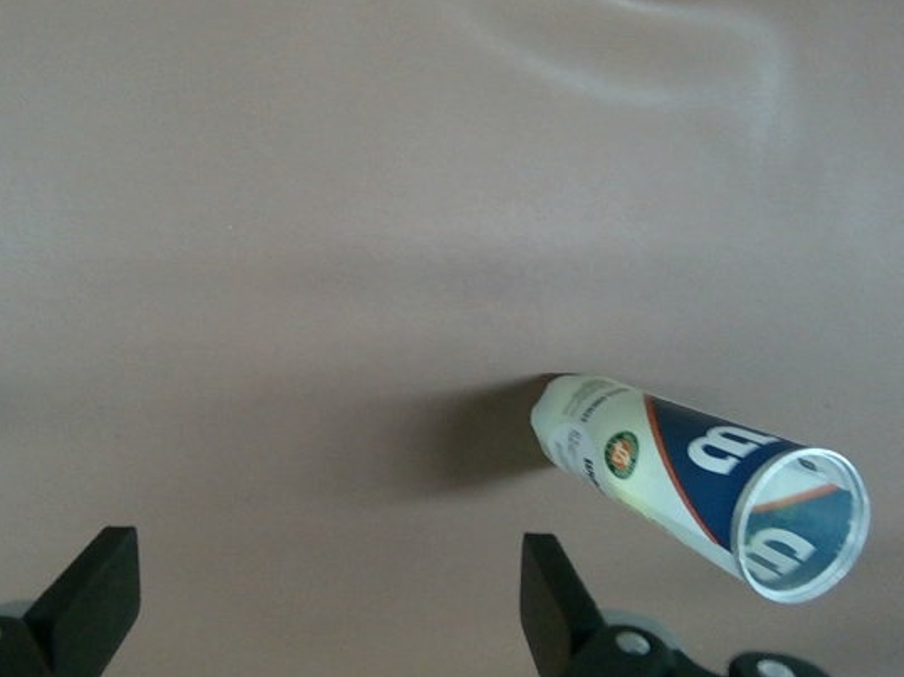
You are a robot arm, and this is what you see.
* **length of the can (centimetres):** 19.9
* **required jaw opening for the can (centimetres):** 7.0
